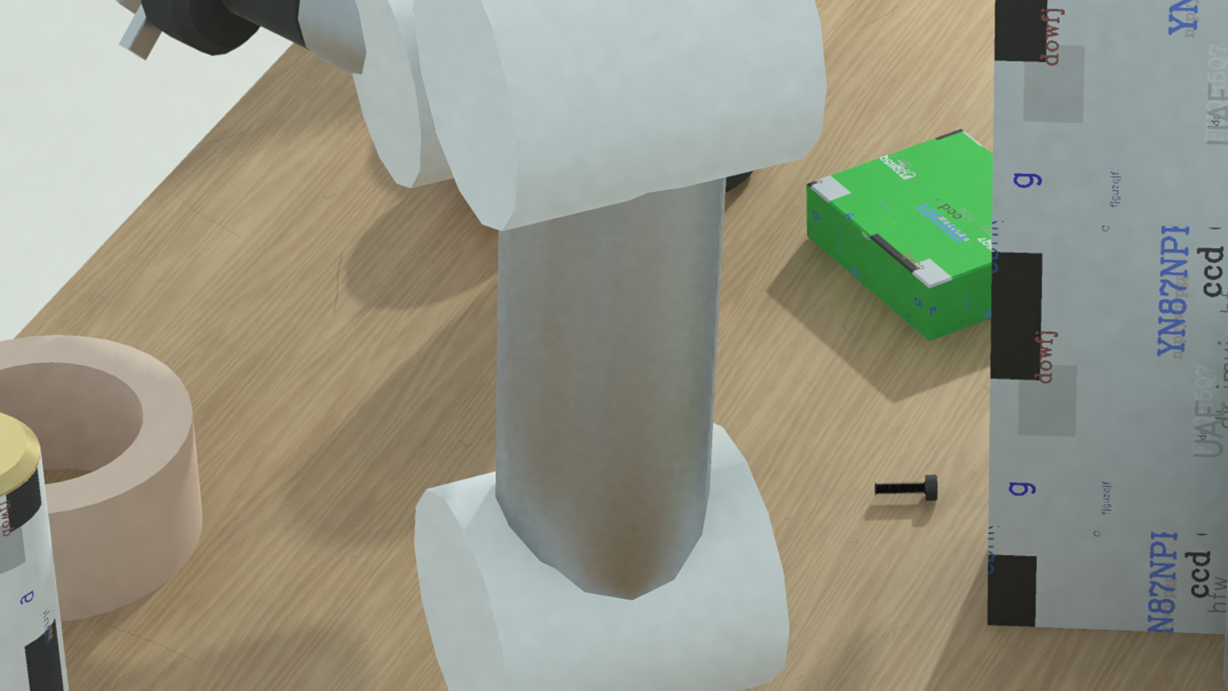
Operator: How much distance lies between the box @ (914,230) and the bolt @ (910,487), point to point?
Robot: 0.14 metres.
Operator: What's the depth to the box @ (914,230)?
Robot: 1.97 metres.
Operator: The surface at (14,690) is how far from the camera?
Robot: 1.71 metres.
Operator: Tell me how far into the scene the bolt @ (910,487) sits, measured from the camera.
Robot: 1.86 metres.
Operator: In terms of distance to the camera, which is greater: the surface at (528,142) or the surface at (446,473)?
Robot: The surface at (446,473).
